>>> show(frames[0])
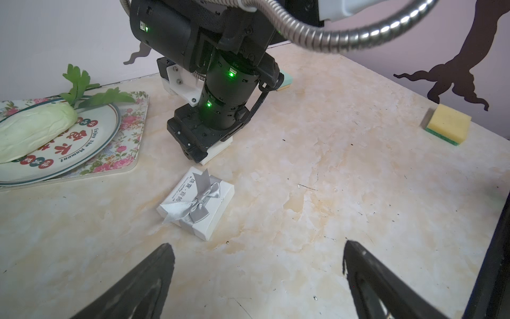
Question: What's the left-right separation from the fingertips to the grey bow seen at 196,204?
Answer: 79 mm to the left.

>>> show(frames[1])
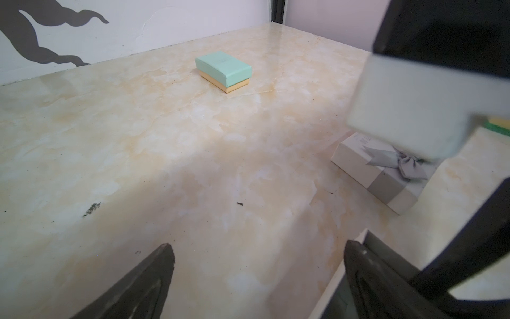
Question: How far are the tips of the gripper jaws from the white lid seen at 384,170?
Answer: ~134 mm.

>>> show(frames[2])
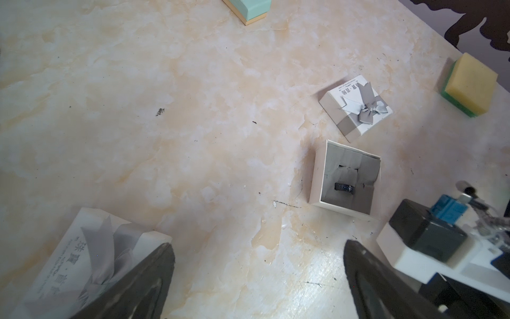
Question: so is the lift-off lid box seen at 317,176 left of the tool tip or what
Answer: No.

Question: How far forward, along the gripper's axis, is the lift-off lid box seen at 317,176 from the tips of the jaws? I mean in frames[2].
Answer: ~122 mm.

